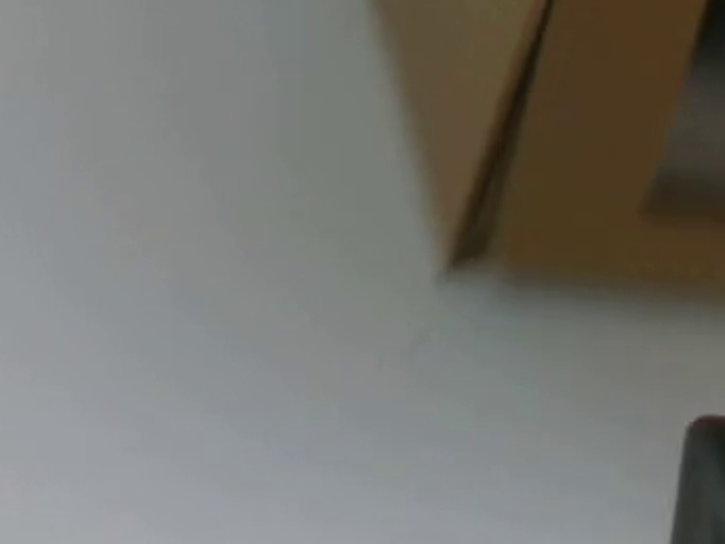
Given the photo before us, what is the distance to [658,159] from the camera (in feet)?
1.39

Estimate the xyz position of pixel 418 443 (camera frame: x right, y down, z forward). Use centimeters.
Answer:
(1.6, 4.9, 36.7)

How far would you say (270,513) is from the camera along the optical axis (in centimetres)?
32.9

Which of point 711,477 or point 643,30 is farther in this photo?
point 643,30

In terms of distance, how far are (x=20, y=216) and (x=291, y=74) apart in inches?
6.51

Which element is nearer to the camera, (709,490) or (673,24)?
(709,490)

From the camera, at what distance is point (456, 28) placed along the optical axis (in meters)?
0.44

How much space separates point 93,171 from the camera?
1.420 feet

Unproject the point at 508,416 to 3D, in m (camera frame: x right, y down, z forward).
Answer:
(0.044, 0.044, 0.390)

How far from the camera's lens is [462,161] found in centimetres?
42.6

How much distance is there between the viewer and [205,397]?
35.6 cm

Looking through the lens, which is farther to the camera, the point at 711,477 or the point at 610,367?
the point at 610,367

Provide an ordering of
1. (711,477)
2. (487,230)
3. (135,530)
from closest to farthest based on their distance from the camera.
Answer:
1. (711,477)
2. (135,530)
3. (487,230)

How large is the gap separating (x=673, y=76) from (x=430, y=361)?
0.378 ft

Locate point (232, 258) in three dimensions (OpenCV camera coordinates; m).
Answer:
(-0.042, -0.004, 0.414)

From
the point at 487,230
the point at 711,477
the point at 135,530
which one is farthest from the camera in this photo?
the point at 487,230

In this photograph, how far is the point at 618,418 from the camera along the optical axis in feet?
1.33

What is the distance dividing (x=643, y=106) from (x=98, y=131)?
0.19 m

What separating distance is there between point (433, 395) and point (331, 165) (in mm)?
124

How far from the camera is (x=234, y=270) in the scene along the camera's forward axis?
1.341ft

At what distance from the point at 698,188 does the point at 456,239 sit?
8.6 cm

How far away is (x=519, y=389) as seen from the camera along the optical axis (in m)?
0.40

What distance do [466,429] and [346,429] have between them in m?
0.04
